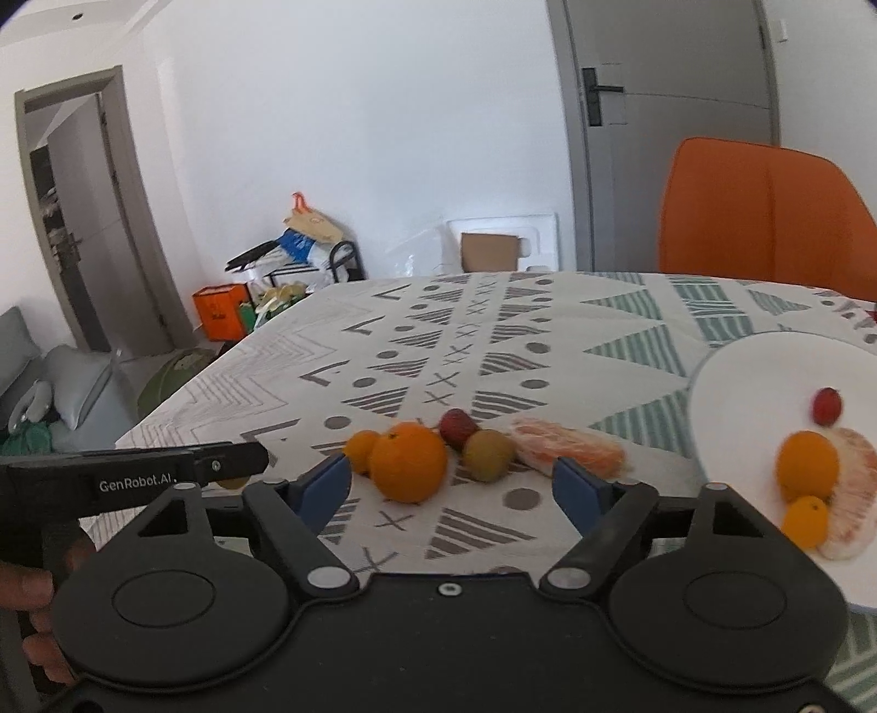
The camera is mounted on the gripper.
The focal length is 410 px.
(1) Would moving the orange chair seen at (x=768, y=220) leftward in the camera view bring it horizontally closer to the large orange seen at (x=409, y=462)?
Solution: yes
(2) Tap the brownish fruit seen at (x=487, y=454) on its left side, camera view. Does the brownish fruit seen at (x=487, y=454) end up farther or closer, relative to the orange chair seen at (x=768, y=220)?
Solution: closer
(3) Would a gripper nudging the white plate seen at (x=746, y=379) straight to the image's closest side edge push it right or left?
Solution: right
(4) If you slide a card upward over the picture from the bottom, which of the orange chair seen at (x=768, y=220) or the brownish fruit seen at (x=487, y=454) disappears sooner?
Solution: the brownish fruit
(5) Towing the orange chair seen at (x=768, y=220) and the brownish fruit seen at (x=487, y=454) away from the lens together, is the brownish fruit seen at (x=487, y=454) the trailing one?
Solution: yes
